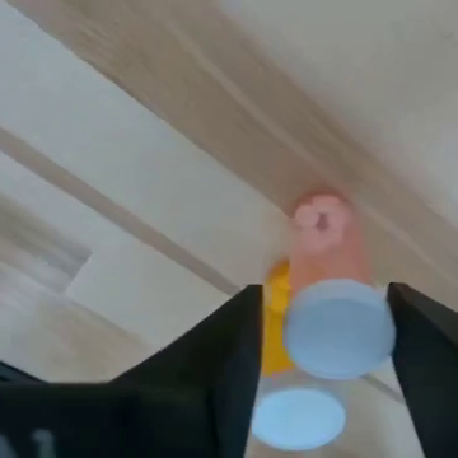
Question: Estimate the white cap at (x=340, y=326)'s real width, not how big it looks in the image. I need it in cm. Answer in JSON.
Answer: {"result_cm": 2.5}

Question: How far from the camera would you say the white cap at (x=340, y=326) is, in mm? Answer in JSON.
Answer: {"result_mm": 97}

